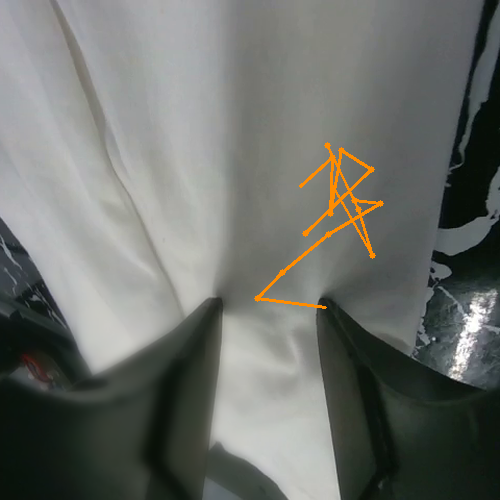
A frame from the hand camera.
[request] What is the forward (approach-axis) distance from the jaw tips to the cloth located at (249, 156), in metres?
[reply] 0.020 metres
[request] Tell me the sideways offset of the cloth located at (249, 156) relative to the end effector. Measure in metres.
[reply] left 0.006 metres
